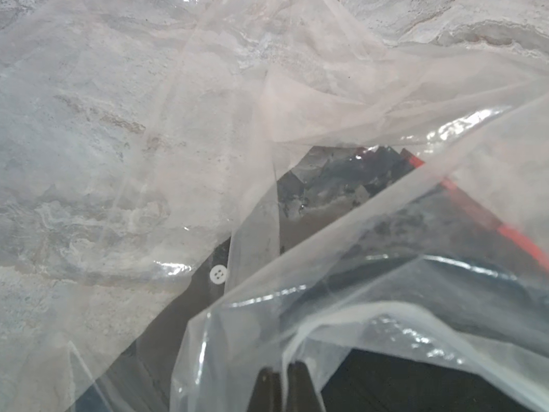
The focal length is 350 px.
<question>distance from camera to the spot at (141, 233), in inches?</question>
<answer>10.6 inches</answer>
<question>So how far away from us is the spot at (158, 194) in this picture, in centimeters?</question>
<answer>28.0 centimeters</answer>
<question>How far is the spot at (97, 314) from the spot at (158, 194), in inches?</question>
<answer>3.5 inches</answer>
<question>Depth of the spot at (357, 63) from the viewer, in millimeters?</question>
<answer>328 millimeters</answer>
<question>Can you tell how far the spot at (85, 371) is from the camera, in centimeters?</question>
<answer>23.4 centimeters</answer>
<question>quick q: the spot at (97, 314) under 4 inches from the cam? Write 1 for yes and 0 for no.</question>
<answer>0</answer>
